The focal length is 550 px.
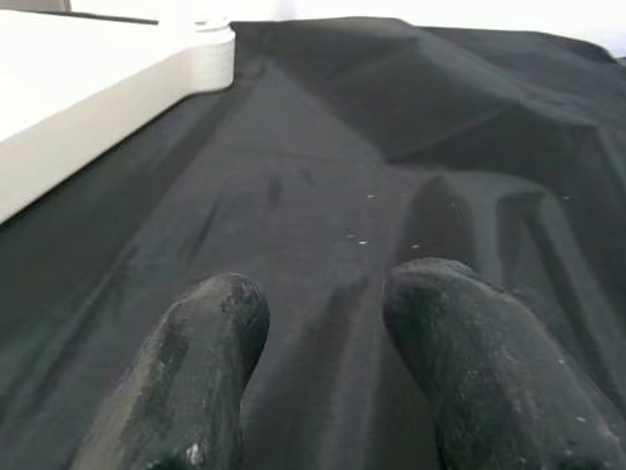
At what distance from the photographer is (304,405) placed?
12.6 cm

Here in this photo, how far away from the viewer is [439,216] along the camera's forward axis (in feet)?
0.695

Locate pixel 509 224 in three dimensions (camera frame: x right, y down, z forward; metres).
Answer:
(0.072, -0.004, 0.205)

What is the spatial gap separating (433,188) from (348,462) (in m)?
0.143

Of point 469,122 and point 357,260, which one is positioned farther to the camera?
point 469,122

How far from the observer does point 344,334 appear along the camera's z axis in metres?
0.152

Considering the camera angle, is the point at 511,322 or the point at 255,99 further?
the point at 255,99

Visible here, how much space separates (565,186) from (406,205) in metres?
0.061

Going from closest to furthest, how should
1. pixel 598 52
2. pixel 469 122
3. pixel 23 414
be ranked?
pixel 23 414, pixel 469 122, pixel 598 52

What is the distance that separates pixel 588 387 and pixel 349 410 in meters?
0.069

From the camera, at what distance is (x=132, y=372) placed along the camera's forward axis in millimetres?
68

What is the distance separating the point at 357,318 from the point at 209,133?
159 mm

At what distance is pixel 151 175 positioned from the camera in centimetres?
23.8

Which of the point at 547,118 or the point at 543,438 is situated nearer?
the point at 543,438

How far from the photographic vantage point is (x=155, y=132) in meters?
0.281

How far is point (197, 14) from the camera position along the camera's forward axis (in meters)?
0.327

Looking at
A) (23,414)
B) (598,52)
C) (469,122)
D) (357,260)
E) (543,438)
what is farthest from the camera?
(598,52)

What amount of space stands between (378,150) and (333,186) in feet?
0.147

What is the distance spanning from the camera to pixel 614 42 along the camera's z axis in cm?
47.5

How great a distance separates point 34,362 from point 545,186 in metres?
0.193

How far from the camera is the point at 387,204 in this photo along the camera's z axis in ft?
0.743

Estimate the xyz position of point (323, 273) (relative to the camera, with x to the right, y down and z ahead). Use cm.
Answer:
(0.3, 1.3, 18.2)

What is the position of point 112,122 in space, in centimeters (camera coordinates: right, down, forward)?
(-9.5, -5.3, 25.3)
